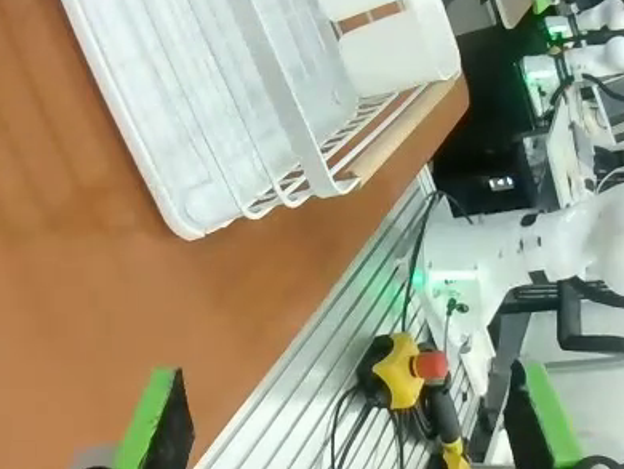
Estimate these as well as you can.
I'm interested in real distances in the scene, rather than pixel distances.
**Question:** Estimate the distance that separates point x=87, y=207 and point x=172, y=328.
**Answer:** 4.1 inches.

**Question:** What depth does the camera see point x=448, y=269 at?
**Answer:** 36.0 inches.

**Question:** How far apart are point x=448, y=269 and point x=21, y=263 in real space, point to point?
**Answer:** 28.3 inches.

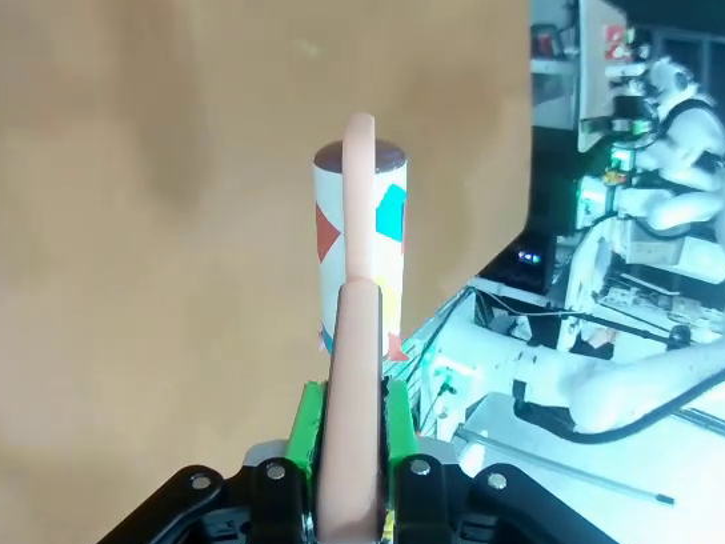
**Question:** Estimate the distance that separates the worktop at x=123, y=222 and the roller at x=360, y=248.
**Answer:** 7.7 inches.

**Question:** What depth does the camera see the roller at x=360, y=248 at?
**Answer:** 7.1 inches.

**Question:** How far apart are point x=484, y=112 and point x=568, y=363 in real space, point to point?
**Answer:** 19.3 inches.

